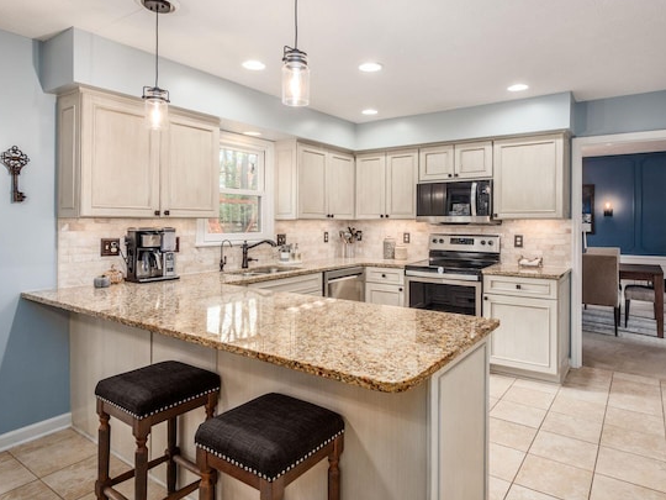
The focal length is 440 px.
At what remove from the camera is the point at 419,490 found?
57.0 inches

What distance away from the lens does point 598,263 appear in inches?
198

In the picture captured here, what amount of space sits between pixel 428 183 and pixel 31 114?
3.26 metres

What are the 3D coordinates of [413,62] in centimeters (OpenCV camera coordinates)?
(56, -130, 298)

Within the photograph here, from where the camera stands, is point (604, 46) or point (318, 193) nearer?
point (604, 46)

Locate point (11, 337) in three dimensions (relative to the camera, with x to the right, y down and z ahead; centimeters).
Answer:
(-191, 52, 277)

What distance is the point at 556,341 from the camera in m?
3.50

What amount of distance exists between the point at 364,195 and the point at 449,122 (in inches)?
48.4

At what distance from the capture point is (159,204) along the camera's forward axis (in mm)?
3114

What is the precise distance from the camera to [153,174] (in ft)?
10.0

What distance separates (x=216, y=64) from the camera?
10.2 ft

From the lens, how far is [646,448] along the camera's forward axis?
257cm

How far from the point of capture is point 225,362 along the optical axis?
1975 millimetres

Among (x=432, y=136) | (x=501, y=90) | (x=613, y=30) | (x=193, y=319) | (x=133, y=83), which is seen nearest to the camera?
(x=193, y=319)

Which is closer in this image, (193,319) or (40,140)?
(193,319)

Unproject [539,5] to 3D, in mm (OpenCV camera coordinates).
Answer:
(1049, -1241, 2144)

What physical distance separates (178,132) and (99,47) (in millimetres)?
699

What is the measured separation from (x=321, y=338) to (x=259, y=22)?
6.01 feet

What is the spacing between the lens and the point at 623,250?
754 cm

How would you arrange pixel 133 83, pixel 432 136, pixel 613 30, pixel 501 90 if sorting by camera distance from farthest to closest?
pixel 432 136 > pixel 501 90 > pixel 133 83 > pixel 613 30

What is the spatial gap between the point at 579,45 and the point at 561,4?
0.61 meters

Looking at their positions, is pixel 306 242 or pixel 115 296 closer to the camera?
pixel 115 296

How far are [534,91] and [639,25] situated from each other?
1234mm
